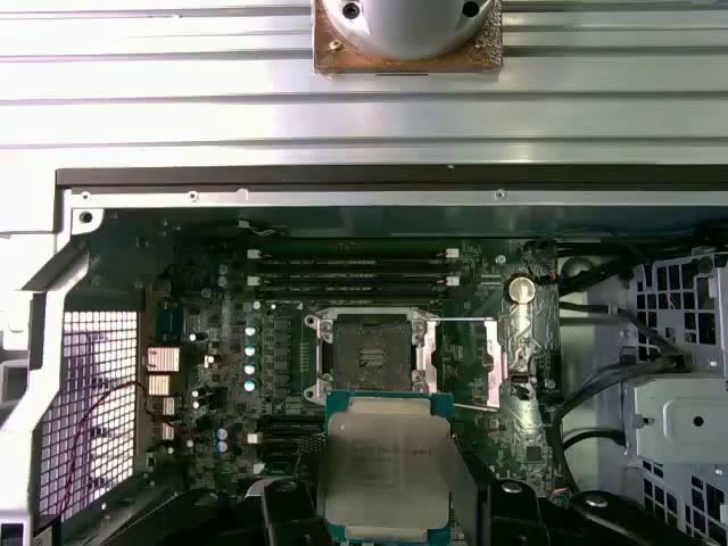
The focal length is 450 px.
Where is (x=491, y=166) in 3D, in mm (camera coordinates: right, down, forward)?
(58, -49, 200)

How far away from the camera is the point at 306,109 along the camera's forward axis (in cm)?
38.1

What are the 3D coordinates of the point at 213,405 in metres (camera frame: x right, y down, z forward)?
(-0.112, 0.096, 0.339)

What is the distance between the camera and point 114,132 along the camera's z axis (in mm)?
384

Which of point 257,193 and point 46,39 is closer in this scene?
point 257,193

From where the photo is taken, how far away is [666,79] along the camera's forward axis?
0.374 meters

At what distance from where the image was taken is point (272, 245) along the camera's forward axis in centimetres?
35.0

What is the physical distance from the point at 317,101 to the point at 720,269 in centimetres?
31.1

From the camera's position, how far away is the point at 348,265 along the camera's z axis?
1.141ft

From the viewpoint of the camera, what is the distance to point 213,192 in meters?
0.203

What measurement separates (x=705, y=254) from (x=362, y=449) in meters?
0.253

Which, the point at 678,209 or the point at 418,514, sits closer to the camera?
the point at 418,514

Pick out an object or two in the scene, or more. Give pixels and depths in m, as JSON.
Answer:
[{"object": "CPU cover", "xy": [490, 362], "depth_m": 0.342}, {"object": "green motherboard", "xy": [204, 341], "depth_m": 0.347}, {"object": "round silver coin battery", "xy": [521, 288], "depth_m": 0.340}]

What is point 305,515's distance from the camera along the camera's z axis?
0.089m

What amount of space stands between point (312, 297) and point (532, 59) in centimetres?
27.3

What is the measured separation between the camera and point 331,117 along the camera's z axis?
1.246 ft

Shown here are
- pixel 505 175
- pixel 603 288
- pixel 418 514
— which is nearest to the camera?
pixel 418 514

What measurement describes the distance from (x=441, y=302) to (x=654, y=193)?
17.1 centimetres
